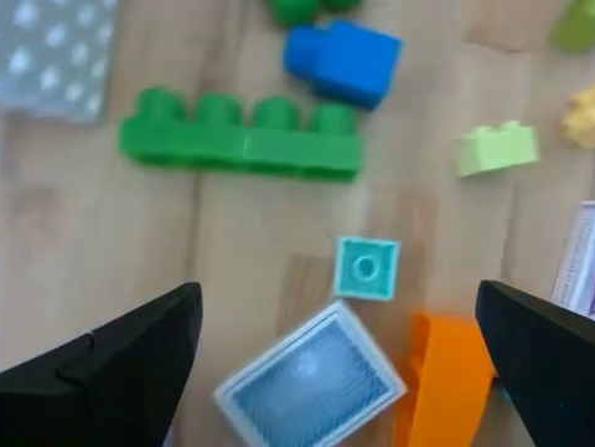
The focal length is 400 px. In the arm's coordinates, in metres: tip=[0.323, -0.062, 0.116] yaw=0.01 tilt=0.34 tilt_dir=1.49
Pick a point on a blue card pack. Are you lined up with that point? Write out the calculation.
Blue card pack: pixel (309, 379)
Going straight down, the gripper lands at: (317, 257)
Offset right in the picture ≈ -0.007 m
Offset up in the picture ≈ -0.066 m
Picture right, in the arm's axes = (cos(yaw), sin(yaw)) = (cos(0.01), sin(0.01)) = (1.000, 0.010)
Picture up, in the arm's axes = (-sin(yaw), cos(yaw)) = (-0.010, 1.000)
Move = offset right * picture right + offset up * picture up = -0.007 * (1.000, 0.010) + (-0.066) * (-0.010, 1.000) = (-0.006, -0.066) m
Target = tip + move = (0.323, -0.062) + (-0.006, -0.066) = (0.317, -0.128) m
Length of the move = sqrt((-0.006)^2 + (-0.066)^2) = 0.066 m
Lined up (within 0.02 m)? 0.066 >= 0.02, so no
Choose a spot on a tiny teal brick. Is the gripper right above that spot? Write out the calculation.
Tiny teal brick: pixel (366, 268)
Going straight down, the gripper lands at: (317, 257)
Offset right in the picture ≈ 0.025 m
Offset up in the picture ≈ -0.004 m
Picture right, in the arm's axes = (cos(yaw), sin(yaw)) = (cos(0.01), sin(0.01)) = (1.000, 0.010)
Picture up, in the arm's axes = (-sin(yaw), cos(yaw)) = (-0.010, 1.000)
Move = offset right * picture right + offset up * picture up = 0.025 * (1.000, 0.010) + (-0.004) * (-0.010, 1.000) = (0.025, -0.004) m
Target = tip + move = (0.323, -0.062) + (0.025, -0.004) = (0.348, -0.066) m
Length of the move = sqrt(0.025^2 + (-0.004)^2) = 0.025 m
Lined up (within 0.02 m)? 0.025 >= 0.02, so no
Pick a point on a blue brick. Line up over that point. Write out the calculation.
Blue brick: pixel (339, 60)
Going straight down, the gripper lands at: (317, 257)
Offset right in the picture ≈ 0.010 m
Offset up in the picture ≈ 0.105 m
Picture right, in the arm's axes = (cos(yaw), sin(yaw)) = (cos(0.01), sin(0.01)) = (1.000, 0.010)
Picture up, in the arm's axes = (-sin(yaw), cos(yaw)) = (-0.010, 1.000)
Move = offset right * picture right + offset up * picture up = 0.010 * (1.000, 0.010) + 0.105 * (-0.010, 1.000) = (0.009, 0.105) m
Target = tip + move = (0.323, -0.062) + (0.009, 0.105) = (0.332, 0.043) m
Length of the move = sqrt(0.009^2 + 0.105^2) = 0.105 m
Lined up already (within 0.02 m)? 0.105 >= 0.02, so no
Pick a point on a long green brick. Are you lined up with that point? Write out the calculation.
Long green brick: pixel (241, 137)
Going straight down, the gripper lands at: (317, 257)
Offset right in the picture ≈ -0.040 m
Offset up in the picture ≈ 0.065 m
Picture right, in the arm's axes = (cos(yaw), sin(yaw)) = (cos(0.01), sin(0.01)) = (1.000, 0.010)
Picture up, in the arm's axes = (-sin(yaw), cos(yaw)) = (-0.010, 1.000)
Move = offset right * picture right + offset up * picture up = -0.040 * (1.000, 0.010) + 0.065 * (-0.010, 1.000) = (-0.041, 0.065) m
Target = tip + move = (0.323, -0.062) + (-0.041, 0.065) = (0.282, 0.003) m
Length of the move = sqrt((-0.041)^2 + 0.065^2) = 0.077 m
Lined up (within 0.02 m)? 0.077 >= 0.02, so no
